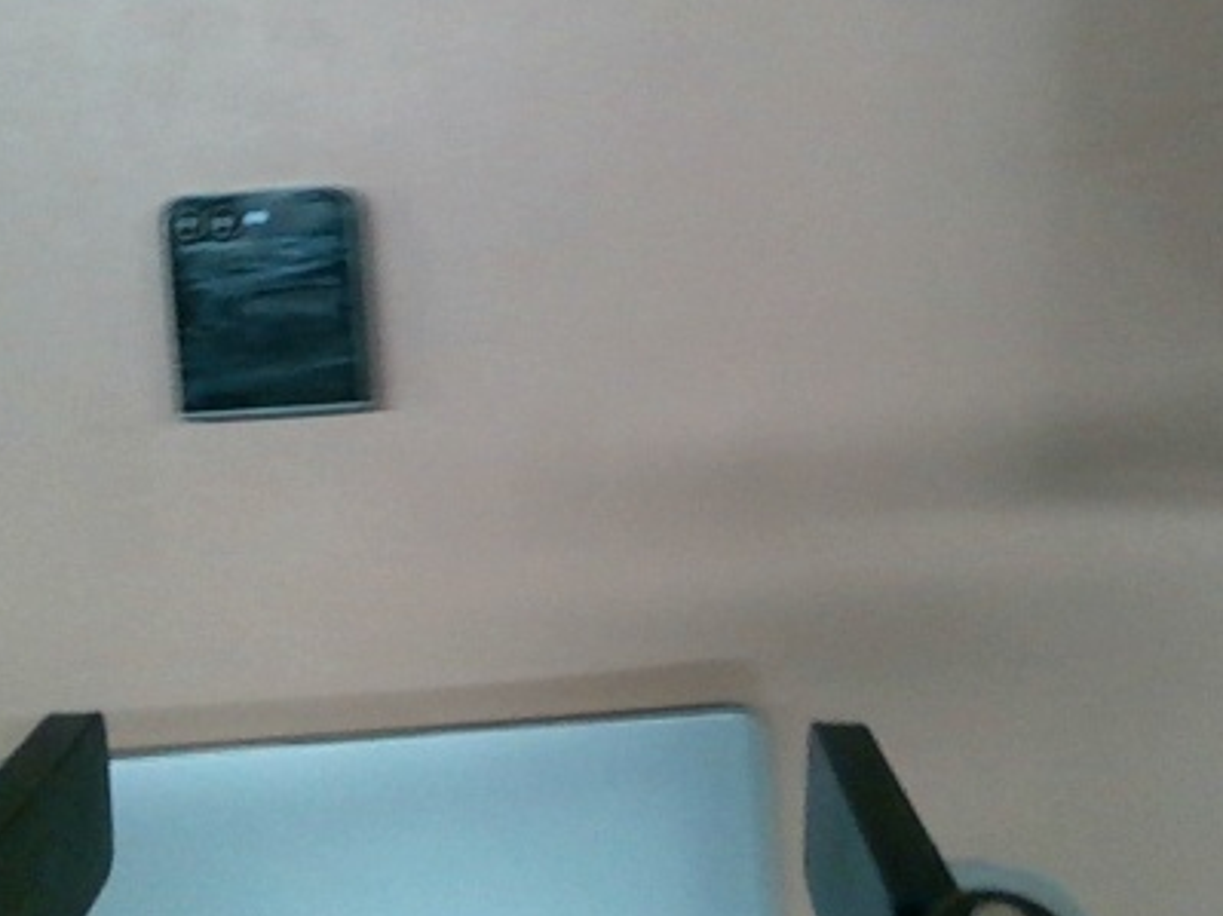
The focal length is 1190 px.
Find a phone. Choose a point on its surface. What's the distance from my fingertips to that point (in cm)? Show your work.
Where the fingertips would meet: pixel (469, 751), depth ≈ 16.4 cm
Phone: pixel (271, 314), depth ≈ 44.4 cm
Forward = object depth - fingertip depth = 44.4 - 16.4 = 28.0 cm
Right of the fingertips ≈ -9.3 cm
Down from the fingertips ≈ -6.2 cm
Straight-line distance = √(forward² + right² + down²) = √(28.0² + (-9.3)² + (-6.2)²) = 30.1 cm
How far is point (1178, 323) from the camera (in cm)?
44.3
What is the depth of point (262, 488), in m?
0.46
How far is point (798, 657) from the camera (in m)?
0.46
